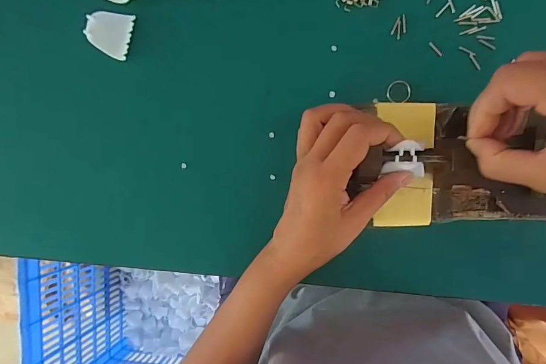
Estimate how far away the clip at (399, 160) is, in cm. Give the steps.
Edge pixels: (380, 171), (425, 171)
True size ≈ 3.6 cm
Size in pixels = 425 − 380 = 45 px
Focal length ≈ 350 px
Distance = focal length × true size ÷ size in pixels = 350 × 3.6 ÷ 45 = 28.0 cm
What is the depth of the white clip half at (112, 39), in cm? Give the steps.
Edge pixels: (83, 30), (130, 40)
True size ≈ 4.5 cm
Size in pixels = √((130 − 83)² + (40 − 30)²) = 48 px
Distance = focal length × true size ÷ size in pixels = 350 × 4.5 ÷ 48 = 32.8 cm
